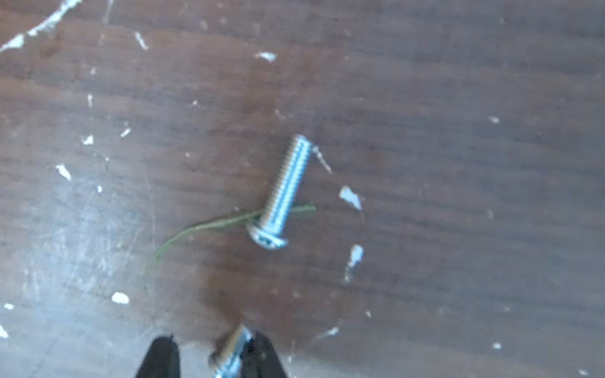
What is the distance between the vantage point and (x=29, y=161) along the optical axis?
9.6cm

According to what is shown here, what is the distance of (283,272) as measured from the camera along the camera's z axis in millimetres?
112

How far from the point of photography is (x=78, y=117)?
9.5cm

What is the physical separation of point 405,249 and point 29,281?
9.0cm

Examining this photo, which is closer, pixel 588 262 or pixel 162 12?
pixel 162 12

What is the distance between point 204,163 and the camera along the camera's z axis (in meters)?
0.10

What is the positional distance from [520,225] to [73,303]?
0.10 meters

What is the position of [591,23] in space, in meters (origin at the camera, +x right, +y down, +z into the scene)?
(0.057, -0.032, 0.103)

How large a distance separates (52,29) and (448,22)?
85 millimetres

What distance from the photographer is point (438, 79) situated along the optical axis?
0.10 meters

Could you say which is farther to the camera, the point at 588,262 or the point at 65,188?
the point at 588,262

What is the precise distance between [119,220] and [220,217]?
0.02 metres

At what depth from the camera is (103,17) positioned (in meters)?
0.09

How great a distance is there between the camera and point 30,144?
0.10 metres

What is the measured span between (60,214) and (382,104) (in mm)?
78

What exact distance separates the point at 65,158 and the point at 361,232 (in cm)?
7.0

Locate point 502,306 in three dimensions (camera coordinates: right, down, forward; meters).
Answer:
(0.043, 0.023, 0.121)

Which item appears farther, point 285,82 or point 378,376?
point 378,376

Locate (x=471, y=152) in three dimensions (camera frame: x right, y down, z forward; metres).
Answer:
(0.035, -0.008, 0.109)

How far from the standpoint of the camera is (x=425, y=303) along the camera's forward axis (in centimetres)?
11.9

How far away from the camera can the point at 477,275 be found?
0.386ft
